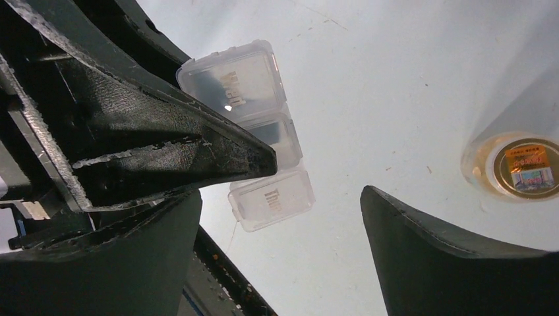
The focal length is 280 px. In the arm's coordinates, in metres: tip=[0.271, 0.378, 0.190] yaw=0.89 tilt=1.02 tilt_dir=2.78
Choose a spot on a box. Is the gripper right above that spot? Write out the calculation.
Box: at (264, 128)
Going straight down, the gripper lands at: (280, 191)
Gap right in the picture ≈ 0.006 m (measured in the arm's xy plane; from this camera angle, the point appears left of the landing spot)
Gap up in the picture ≈ 0.029 m
Picture right, in the arm's axes = (cos(yaw), sin(yaw)) = (cos(0.89), sin(0.89)) = (0.629, 0.777)
Picture up, in the arm's axes = (-sin(yaw), cos(yaw)) = (-0.777, 0.629)
Move = gap right × picture right + gap up × picture up = 0.006 × (0.629, 0.777) + 0.029 × (-0.777, 0.629) = (-0.019, 0.023) m
Target = tip + move = (0.271, 0.378) + (-0.019, 0.023) = (0.252, 0.401) m
Distance to move = √((-0.019)² + 0.023²) = 0.030 m
Lined up (within 0.02 m)? 0.030 ≥ 0.02, so no
